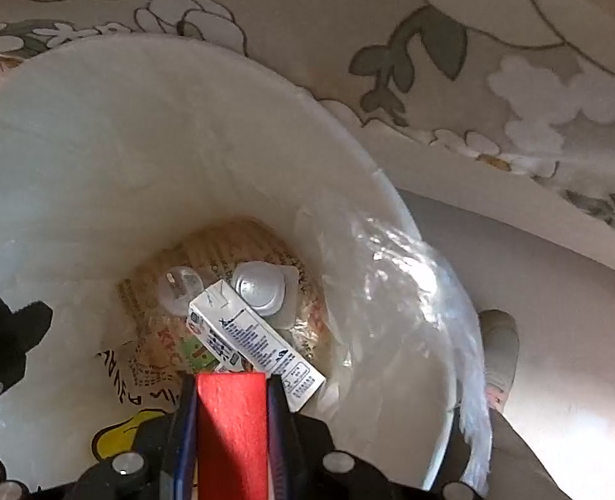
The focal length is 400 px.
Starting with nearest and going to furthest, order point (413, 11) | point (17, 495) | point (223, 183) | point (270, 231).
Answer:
point (17, 495) → point (413, 11) → point (223, 183) → point (270, 231)

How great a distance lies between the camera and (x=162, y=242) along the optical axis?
0.344 m

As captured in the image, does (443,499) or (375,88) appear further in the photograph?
(375,88)

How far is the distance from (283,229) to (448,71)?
242 mm

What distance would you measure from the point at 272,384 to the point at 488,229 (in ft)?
1.163

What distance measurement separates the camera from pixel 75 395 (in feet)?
0.764

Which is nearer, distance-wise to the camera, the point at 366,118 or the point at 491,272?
the point at 366,118

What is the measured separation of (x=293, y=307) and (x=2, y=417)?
10.73 inches

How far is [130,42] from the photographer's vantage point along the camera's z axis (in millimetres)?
122

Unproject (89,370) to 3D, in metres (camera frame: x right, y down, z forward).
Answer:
(-0.166, 0.091, 0.261)

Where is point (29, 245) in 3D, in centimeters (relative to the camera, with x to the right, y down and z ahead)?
(-16.6, -0.7, 19.7)

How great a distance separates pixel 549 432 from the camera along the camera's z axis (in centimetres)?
36.2

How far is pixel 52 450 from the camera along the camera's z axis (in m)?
0.184

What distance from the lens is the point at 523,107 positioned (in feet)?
0.276

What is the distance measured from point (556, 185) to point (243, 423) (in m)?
0.134

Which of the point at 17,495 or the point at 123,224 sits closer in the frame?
the point at 17,495

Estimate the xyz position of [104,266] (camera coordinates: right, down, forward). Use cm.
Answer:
(-16.4, 1.1, 29.2)

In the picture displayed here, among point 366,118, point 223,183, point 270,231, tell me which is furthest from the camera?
point 270,231

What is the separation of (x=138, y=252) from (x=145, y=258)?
1.7 cm

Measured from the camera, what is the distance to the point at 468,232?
391mm

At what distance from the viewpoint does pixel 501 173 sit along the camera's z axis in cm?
12.9

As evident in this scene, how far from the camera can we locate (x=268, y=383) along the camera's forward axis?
0.356 feet

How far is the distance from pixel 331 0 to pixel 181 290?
0.973 ft
